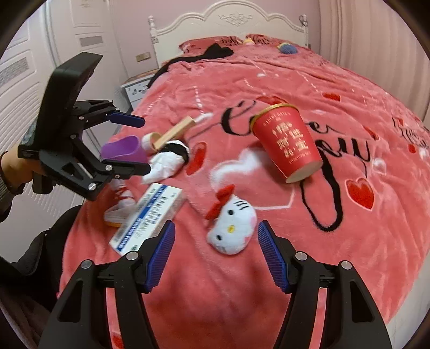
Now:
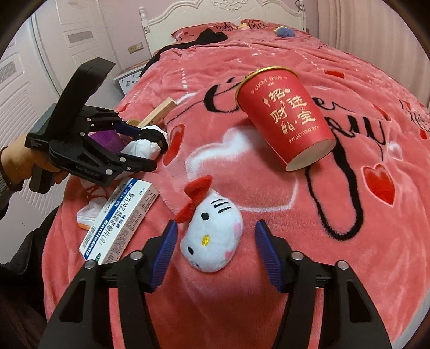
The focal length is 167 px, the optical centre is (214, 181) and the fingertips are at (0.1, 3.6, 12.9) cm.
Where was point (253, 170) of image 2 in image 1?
[262, 181]
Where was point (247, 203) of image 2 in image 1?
[258, 204]
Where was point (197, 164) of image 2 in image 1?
[220, 176]
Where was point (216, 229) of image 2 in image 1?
[238, 221]
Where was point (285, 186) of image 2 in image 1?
[285, 193]
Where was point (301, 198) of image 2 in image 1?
[296, 202]
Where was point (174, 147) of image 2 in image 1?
[197, 161]
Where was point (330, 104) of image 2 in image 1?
[324, 128]
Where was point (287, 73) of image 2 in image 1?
[290, 110]
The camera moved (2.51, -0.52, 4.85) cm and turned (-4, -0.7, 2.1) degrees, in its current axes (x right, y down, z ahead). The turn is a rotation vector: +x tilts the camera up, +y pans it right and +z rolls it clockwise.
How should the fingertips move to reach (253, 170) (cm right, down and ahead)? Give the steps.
Match in image 1: (262, 181)
Lens distortion: too large to triangulate
Depth by eye: about 13.7 cm
Right of the camera = (x - centre x) * depth / focal length = (253 - 214) * 13.7 / 167 = 3.2 cm
Down from the camera = (y - centre y) * depth / focal length = (170 - 181) * 13.7 / 167 = -0.9 cm
Offset = (right, down, depth) - fingertips = (3.2, -0.9, 13.7) - (0.1, 3.6, 12.9) = (3.1, -4.5, 0.8) cm
Between the fingers? no
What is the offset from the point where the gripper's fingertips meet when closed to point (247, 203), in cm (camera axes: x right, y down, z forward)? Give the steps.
Match in image 1: (258, 204)
Lens distortion: too large to triangulate
Depth by eye: about 12.4 cm
Right of the camera = (x - centre x) * depth / focal length = (247 - 214) * 12.4 / 167 = 2.5 cm
Down from the camera = (y - centre y) * depth / focal length = (203 - 181) * 12.4 / 167 = 1.6 cm
Offset = (right, down, depth) - fingertips = (2.5, 1.6, 12.4) - (0.1, 3.6, 12.9) = (2.4, -2.0, -0.5) cm
Between the fingers? no
